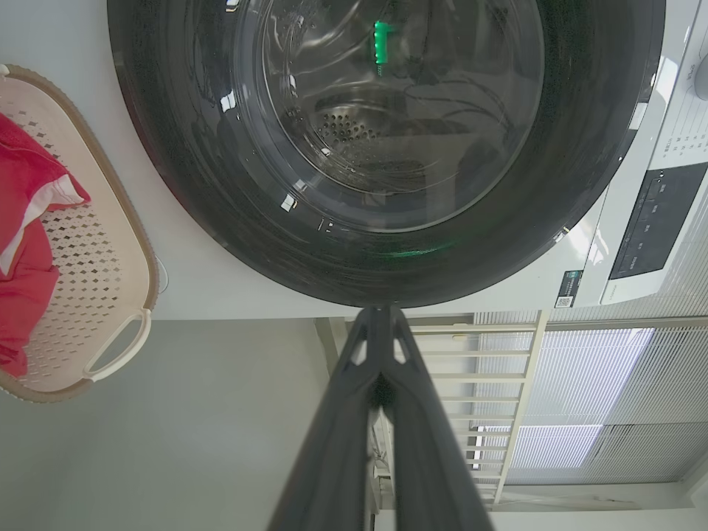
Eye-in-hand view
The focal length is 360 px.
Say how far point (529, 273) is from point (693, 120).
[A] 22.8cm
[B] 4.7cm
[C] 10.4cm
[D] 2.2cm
A
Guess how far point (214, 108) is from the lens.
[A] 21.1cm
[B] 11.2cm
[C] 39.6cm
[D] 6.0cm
C
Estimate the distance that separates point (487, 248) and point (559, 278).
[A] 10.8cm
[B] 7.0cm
A
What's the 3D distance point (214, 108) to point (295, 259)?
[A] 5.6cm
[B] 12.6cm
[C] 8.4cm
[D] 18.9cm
D
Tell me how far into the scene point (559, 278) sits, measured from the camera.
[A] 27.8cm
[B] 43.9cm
B
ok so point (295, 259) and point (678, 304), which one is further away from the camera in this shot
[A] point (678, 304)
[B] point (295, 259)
A
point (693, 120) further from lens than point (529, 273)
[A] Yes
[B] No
B
